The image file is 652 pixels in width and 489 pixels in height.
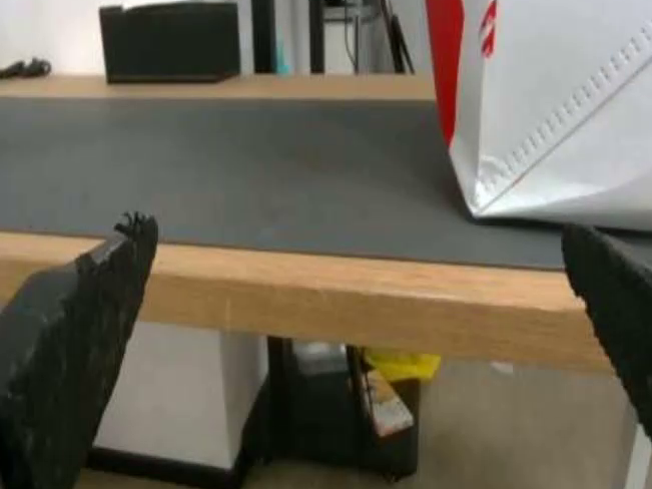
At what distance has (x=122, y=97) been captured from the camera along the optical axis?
0.646m

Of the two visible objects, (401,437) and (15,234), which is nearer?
(15,234)

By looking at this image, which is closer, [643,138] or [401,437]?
[643,138]

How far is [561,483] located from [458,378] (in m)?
0.387

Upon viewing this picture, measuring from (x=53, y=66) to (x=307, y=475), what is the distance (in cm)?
88.6

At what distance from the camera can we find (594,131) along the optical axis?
0.228m

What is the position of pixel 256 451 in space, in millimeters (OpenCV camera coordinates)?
(-172, 387, 1214)

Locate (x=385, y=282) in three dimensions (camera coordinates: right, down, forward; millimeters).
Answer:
(26, 13, 215)

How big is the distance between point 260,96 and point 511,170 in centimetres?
43.4

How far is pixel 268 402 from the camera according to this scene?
132.3cm

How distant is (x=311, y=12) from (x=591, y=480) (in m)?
1.201

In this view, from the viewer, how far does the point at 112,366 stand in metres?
0.100

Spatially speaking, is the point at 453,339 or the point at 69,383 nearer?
the point at 69,383

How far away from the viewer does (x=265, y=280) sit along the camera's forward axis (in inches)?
8.72

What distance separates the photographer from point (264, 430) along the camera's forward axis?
1.238 metres

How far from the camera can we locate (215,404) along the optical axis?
1147 mm

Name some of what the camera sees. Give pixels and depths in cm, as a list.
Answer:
- black tissue box [169, 41]: 77.1 cm

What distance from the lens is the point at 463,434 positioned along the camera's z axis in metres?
1.309
